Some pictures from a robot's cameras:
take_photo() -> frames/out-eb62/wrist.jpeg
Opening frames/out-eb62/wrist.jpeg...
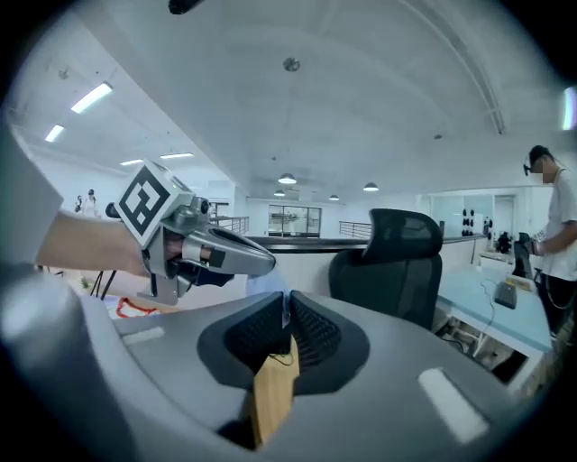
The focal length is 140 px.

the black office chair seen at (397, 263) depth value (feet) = 1.3
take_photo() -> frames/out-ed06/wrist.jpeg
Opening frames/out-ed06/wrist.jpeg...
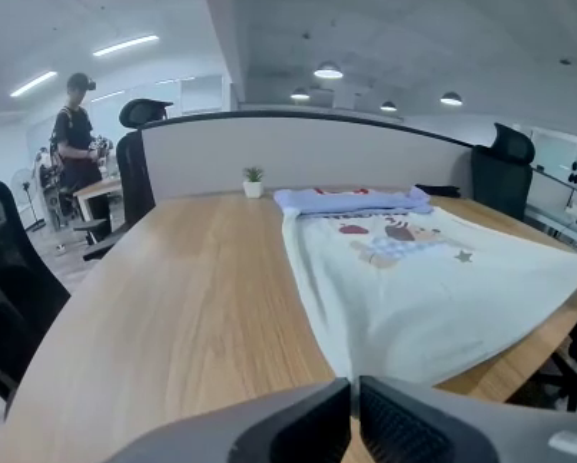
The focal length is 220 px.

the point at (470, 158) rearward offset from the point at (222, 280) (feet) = 1.9
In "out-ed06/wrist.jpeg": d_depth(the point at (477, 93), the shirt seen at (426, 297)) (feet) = 12.2
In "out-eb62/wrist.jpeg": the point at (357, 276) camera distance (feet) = 1.3
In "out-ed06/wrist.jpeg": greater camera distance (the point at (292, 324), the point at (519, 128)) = point at (519, 128)
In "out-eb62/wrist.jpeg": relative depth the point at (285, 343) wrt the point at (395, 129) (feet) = -7.6
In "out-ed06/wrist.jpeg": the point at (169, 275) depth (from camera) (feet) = 1.0
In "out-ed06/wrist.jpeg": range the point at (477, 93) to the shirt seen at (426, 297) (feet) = 22.9
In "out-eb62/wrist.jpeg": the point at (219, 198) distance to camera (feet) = 15.9
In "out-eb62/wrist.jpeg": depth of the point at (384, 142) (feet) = 10.6
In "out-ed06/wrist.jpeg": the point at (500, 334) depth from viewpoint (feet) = 0.5
